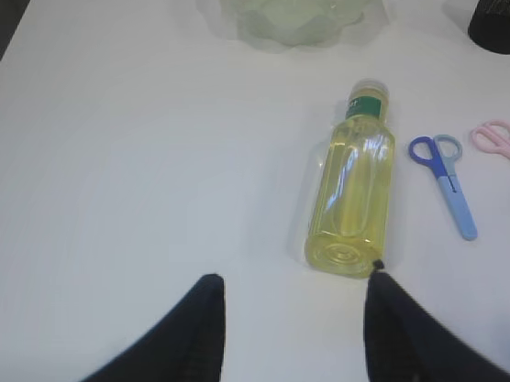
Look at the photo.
So that the arms' paths don't cross, which object should the left-hand arm in the image handle, the blue scissors or the bottle at <344, 244>?
Answer: the bottle
If I nudge the bottle at <344, 244> away from the blue scissors, which way does it travel in the photo, right or left?
Answer: left
